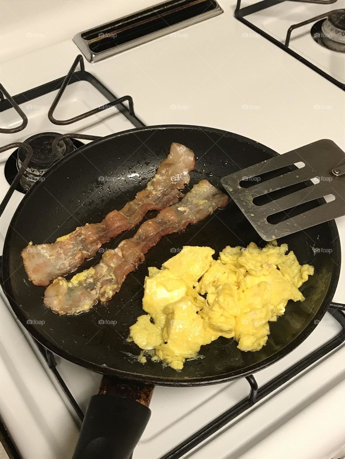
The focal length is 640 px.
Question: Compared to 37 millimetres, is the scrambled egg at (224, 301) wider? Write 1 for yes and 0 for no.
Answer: 1

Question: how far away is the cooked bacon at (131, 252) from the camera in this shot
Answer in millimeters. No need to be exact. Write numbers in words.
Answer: Five hundred thirty-two millimetres

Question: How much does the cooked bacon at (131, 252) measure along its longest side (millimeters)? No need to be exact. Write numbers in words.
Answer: One hundred sixty-nine millimetres

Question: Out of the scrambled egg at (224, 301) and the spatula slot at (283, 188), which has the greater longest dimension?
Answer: The scrambled egg

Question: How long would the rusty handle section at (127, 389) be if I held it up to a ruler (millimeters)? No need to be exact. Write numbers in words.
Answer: Thirty-six millimetres

